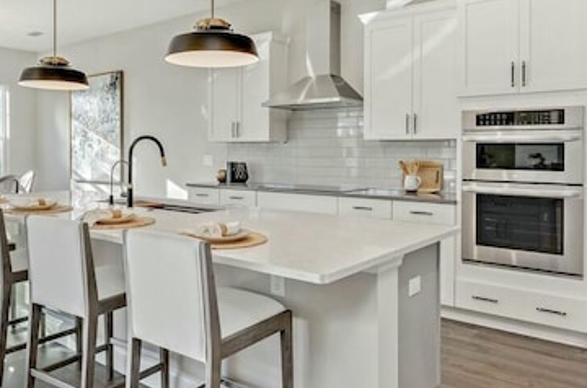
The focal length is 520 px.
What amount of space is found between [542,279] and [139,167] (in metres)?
4.88

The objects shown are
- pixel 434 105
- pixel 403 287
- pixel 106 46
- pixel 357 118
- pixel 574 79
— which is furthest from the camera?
pixel 106 46

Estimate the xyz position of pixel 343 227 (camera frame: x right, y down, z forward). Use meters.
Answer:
(0.23, 0.15, 2.51)

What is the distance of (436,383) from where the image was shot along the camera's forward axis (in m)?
2.58

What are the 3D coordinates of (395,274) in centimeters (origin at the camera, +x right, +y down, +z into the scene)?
(38, 30, 201)

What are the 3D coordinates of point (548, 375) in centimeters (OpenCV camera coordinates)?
(138, 98, 303)

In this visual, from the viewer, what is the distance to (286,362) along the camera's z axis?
6.84ft

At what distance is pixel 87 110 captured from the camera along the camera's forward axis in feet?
23.6

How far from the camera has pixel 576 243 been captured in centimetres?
335

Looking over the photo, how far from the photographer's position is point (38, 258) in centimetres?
242

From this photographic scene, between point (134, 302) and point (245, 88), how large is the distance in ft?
11.4

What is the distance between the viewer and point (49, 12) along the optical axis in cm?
580

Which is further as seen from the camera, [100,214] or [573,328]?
[573,328]

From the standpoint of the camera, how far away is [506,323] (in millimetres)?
3722

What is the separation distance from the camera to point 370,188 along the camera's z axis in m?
4.69

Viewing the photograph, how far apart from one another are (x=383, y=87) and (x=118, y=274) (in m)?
2.65

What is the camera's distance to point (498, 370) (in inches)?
121

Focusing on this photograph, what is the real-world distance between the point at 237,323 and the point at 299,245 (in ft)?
1.22

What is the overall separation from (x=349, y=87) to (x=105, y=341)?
9.42 ft

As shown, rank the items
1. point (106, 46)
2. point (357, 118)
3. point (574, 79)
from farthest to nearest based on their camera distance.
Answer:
point (106, 46) > point (357, 118) > point (574, 79)

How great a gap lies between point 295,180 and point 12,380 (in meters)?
3.09

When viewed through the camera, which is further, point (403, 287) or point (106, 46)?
point (106, 46)

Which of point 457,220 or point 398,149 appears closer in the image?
point 457,220
